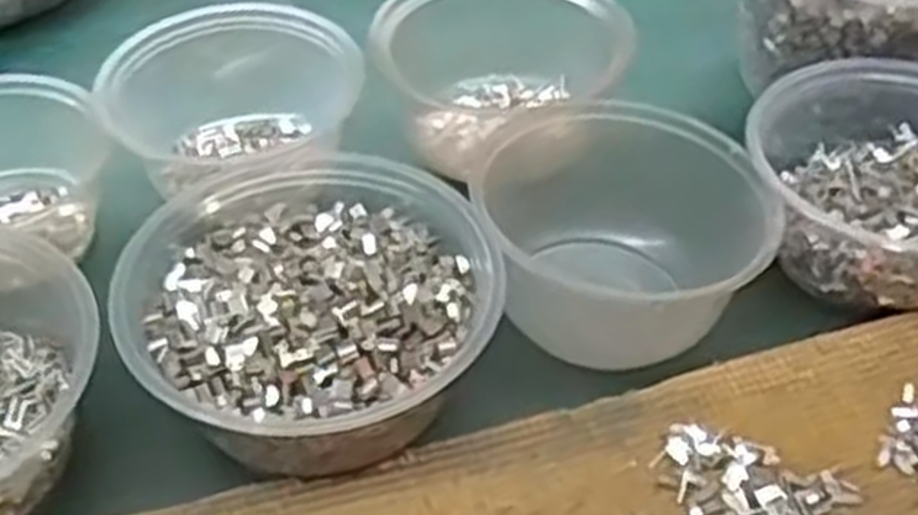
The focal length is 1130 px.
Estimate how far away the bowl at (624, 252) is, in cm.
45.8
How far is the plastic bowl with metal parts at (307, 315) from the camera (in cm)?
42.7
